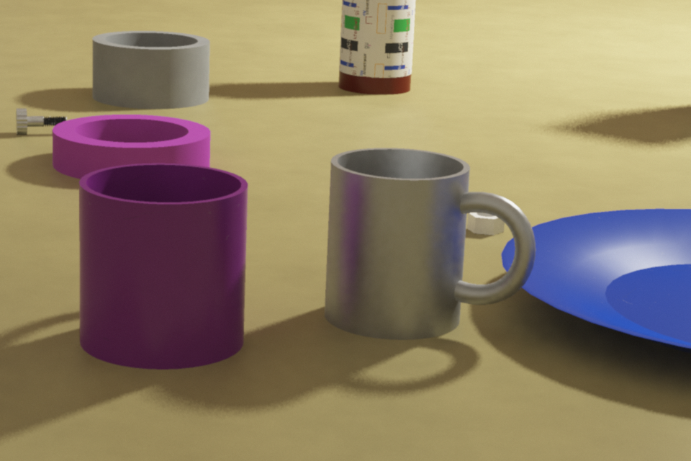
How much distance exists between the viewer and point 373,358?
2.334ft

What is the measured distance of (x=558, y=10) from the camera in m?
1.94

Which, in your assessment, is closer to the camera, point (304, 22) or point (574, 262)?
point (574, 262)

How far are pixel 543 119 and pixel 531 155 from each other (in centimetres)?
14.1

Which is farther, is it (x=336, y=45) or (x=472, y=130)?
(x=336, y=45)

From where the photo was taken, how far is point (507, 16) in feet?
6.12

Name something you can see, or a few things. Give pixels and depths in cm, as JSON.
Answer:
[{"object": "bolt", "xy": [34, 121], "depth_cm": 112.4}, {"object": "mug", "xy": [162, 265], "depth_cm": 67.3}]

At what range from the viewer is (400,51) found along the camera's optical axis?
1.34 meters

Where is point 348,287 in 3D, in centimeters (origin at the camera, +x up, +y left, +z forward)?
(-2.7, -0.2, 73.9)

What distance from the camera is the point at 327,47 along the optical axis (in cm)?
157.4

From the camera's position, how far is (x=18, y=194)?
964mm

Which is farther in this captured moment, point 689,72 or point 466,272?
point 689,72

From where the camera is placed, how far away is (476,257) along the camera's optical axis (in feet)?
2.87

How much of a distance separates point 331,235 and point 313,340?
52mm

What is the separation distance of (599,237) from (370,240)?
0.20 meters

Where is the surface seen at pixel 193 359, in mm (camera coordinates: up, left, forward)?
(-57, 67, 689)

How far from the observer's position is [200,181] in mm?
735

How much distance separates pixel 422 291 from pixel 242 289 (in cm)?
8.7
